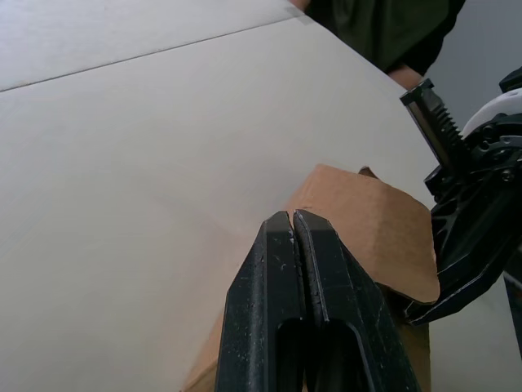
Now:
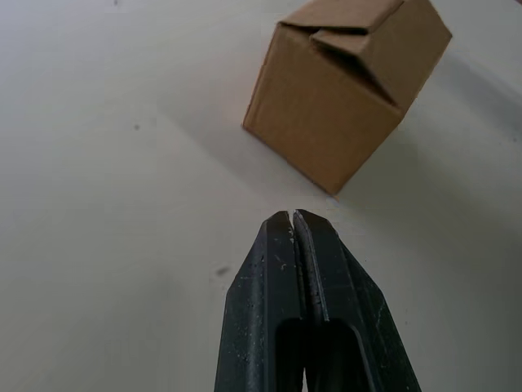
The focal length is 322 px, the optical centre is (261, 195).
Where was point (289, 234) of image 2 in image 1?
on the gripper
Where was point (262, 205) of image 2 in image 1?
out of view
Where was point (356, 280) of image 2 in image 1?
on the gripper
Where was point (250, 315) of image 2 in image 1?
on the gripper
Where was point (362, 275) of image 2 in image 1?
on the gripper
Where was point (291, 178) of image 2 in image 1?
out of view
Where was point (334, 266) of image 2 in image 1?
on the gripper
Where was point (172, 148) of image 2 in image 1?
out of view
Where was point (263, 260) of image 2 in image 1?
on the gripper
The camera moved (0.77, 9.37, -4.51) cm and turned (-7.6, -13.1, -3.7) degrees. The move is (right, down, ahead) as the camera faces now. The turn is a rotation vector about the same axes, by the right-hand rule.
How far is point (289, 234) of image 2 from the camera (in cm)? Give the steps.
Same point in image 1: it moves with the camera, so can't triangulate
Estimated depth ~ 7.8 cm
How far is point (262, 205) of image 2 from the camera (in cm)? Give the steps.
Same point in image 1: out of view, so can't triangulate
Estimated depth ~ 16.7 cm
